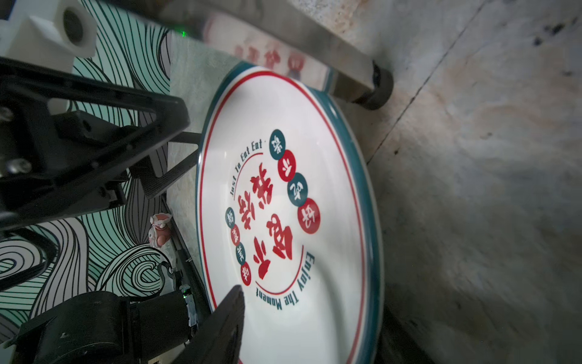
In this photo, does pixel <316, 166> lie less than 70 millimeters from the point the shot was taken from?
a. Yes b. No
b
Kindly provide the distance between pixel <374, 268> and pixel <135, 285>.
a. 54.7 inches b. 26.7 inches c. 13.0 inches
b
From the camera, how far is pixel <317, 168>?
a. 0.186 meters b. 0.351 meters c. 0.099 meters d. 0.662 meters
c
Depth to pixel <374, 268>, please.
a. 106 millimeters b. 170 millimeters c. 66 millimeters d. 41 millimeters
c
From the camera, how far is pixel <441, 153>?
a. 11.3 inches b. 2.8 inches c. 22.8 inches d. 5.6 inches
b
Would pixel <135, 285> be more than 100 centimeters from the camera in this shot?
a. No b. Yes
a
